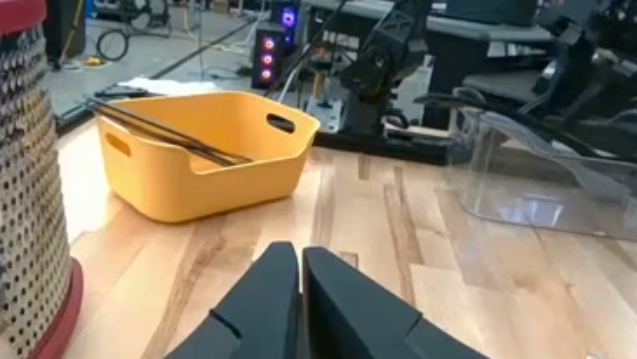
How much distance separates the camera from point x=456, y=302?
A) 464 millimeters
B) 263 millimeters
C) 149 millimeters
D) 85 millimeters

A

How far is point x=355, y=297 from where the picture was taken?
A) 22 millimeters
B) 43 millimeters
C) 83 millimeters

C

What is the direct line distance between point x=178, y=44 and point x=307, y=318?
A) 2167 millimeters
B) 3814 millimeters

B

